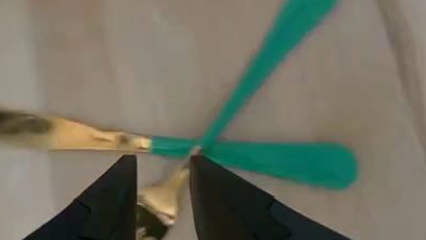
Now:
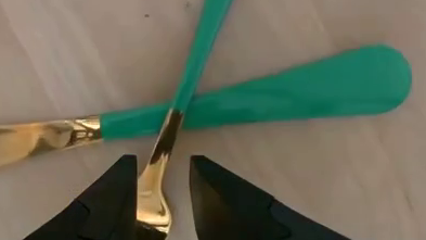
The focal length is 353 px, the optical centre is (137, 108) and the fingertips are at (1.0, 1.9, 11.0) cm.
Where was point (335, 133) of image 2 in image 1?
[300, 193]
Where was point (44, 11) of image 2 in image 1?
[136, 63]
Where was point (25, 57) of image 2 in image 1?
[116, 87]
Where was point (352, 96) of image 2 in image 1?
[316, 171]
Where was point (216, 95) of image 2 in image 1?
[230, 145]
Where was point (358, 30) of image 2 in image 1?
[331, 131]
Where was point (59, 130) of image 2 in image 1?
[125, 139]
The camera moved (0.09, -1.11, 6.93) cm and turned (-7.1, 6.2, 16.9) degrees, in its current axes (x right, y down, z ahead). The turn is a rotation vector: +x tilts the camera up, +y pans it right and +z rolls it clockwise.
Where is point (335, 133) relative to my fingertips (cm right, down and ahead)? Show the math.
Same point in image 1: (300, 193)
Lens distortion: small
Corrected for the turn = (300, 193) rotated by (7.1, -6.2, -16.9) degrees = (265, 103)
Parallax in x = 265 − 335 = -70 px
Pixels from centre = 265 − 137 = 128 px
Depth = (focal length × move right − pixels from centre × move ahead) / parallax = (353 × 0.09 − 128 × 6.93) / (-70) = (31.77 − 887.04) / (-70) = -855.27 / (-70) = 12.2 cm
Right of the camera = (x − centre x) × depth / focal length = (335 − 137) × 12.2 / 353 = 6.8 cm
Down from the camera = (y − centre y) × depth / focal length = (133 − 108) × 12.2 / 353 = 0.9 cm
Offset = (right, down, depth) − fingertips = (6.8, 0.9, 12.2) − (1.0, 1.9, 11.0) = (5.8, -1.0, 1.2) cm
If I closed now, would that point be between the fingertips? no
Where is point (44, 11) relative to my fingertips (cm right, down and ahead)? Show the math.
Same point in image 1: (136, 63)
Lens distortion: small
Corrected for the turn = (136, 63) rotated by (7.1, -6.2, -16.9) degrees = (78, 26)
Parallax in x = 78 − 44 = 34 px
Pixels from centre = 78 − 137 = -59 px
Depth = (focal length × move right − pixels from centre × move ahead) / parallax = (353 × 0.09 − (-59) × 6.93) / 34 = (31.77 − (-408.87)) / 34 = 440.64 / 34 = 13.0 cm
Right of the camera = (x − centre x) × depth / focal length = (44 − 137) × 13.0 / 353 = -3.4 cm
Down from the camera = (y − centre y) × depth / focal length = (11 − 108) × 13.0 / 353 = -3.6 cm
Offset = (right, down, depth) − fingertips = (-3.4, -3.6, 13.0) − (1.0, 1.9, 11.0) = (-4.4, -5.5, 2.0) cm
If I closed now, would that point be between the fingertips? no
